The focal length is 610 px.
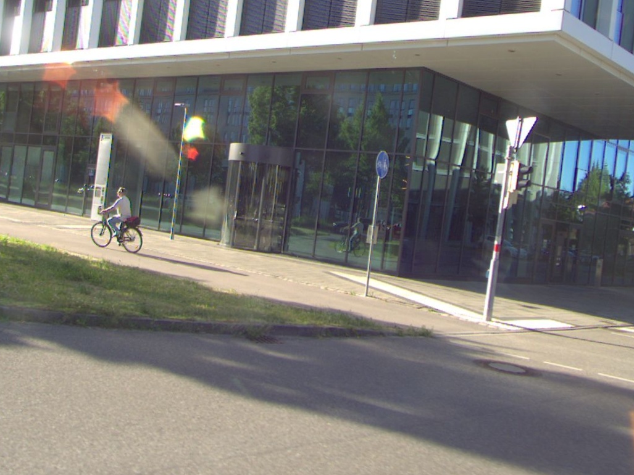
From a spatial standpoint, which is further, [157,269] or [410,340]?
[157,269]

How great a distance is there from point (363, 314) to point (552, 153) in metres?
69.8

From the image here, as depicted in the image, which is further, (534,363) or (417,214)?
(417,214)

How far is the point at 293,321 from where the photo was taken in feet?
28.9

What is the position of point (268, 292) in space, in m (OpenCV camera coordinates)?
(-1.05, 1.11, 12.87)

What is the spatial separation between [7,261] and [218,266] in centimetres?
623

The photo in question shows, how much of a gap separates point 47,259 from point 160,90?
50.1ft

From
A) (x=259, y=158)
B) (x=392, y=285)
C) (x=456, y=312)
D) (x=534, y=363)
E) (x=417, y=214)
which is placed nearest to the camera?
(x=534, y=363)

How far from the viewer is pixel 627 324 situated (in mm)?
16339

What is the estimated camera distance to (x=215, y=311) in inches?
337

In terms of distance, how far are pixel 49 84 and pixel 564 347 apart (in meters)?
28.0

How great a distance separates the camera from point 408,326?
1026cm

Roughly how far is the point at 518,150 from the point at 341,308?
196 inches

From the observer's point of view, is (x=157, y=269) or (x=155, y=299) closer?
(x=155, y=299)

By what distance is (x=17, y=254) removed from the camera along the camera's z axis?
11858 mm

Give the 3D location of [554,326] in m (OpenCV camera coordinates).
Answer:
(5.17, 1.87, 13.81)

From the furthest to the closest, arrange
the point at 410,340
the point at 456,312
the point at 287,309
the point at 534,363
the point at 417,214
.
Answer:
the point at 417,214
the point at 456,312
the point at 287,309
the point at 410,340
the point at 534,363

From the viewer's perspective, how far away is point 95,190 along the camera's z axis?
26.3 metres

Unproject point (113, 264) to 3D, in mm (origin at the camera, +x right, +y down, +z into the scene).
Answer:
(-4650, 602, 13667)

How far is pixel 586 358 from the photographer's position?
10.0 meters

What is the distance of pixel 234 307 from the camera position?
31.3 feet

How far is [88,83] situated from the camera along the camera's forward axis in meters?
29.5

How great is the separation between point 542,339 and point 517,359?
10.2 ft
